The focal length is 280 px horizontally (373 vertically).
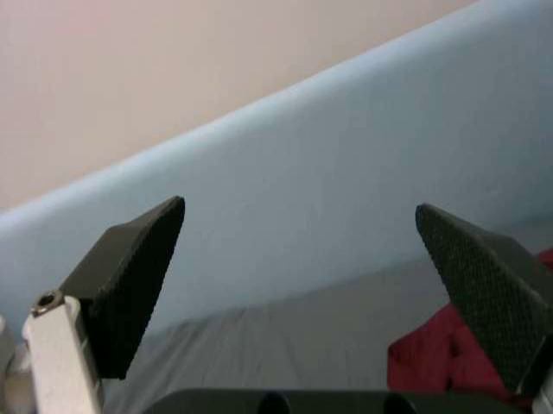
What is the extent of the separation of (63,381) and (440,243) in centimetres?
12.1

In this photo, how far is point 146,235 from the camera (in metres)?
0.09

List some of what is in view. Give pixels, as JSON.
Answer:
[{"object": "shirt", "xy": [432, 358]}]

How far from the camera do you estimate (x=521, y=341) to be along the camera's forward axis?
2.94 inches

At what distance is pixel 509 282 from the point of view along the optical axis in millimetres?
78

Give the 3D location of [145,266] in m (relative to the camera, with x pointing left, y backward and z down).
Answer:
(0.042, -0.092, 0.014)

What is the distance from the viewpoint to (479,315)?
0.294 ft

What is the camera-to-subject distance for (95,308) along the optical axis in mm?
70

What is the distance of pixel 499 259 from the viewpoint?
8.2 centimetres

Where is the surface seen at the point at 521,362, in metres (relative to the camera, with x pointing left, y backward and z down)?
(-0.067, -0.075, 0.031)

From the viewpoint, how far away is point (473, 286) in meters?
0.09

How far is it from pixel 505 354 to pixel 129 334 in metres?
0.11

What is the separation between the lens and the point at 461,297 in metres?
0.10
